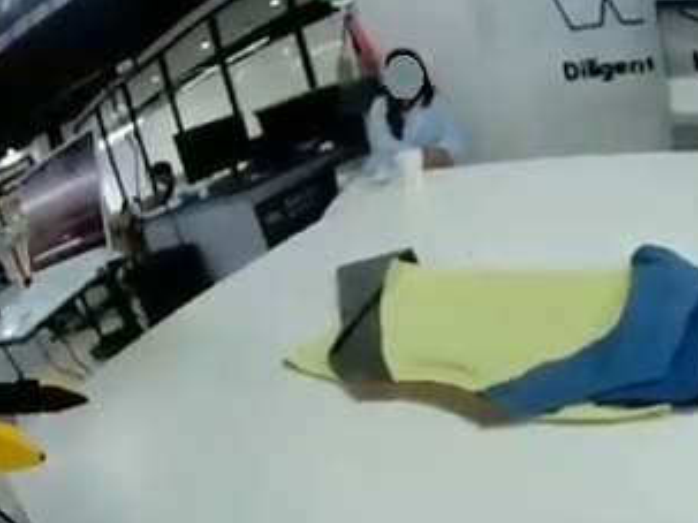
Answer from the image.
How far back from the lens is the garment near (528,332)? 1.3 feet.
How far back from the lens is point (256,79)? 14.5 feet.
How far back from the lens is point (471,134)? 9.1 feet.
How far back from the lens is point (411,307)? 1.7 feet.
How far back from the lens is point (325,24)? 12.3 feet.
